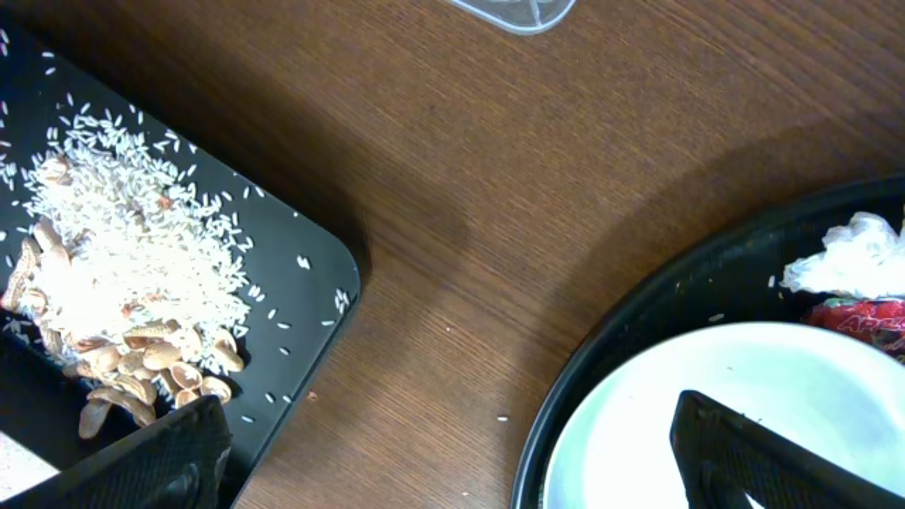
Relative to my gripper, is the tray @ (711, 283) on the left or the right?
right
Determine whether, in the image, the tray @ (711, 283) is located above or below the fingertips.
above
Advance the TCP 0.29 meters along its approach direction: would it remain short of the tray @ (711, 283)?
no
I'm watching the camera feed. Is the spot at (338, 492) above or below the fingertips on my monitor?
below
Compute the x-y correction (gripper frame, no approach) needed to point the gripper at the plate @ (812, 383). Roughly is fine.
0.17 meters right / 0.08 meters down
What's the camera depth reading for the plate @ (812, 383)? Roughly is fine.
around 0.22 meters
